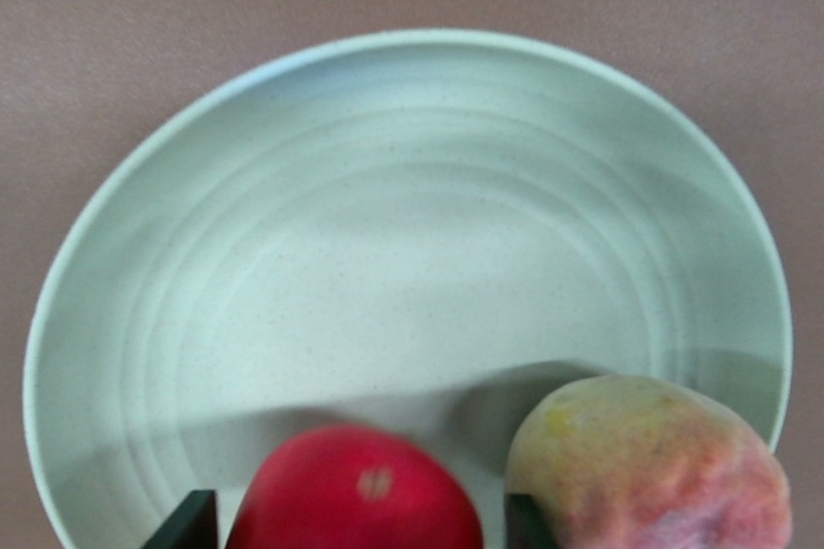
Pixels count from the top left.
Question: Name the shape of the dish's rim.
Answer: Round

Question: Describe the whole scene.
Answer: A pale green dish with concentric rings sits on a brownish surface. Near the bottom edge are a smooth red object and a mottled yellowish-green and pink one that looks like a fruit. Dark gripper tips show on either side of the red object.

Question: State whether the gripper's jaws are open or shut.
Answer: The jaws are apart, with a red object between them.

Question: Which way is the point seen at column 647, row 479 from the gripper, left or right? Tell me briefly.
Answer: Right.

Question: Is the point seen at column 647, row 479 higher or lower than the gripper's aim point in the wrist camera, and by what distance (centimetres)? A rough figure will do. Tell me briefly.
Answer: Roughly 2 centimeters up.

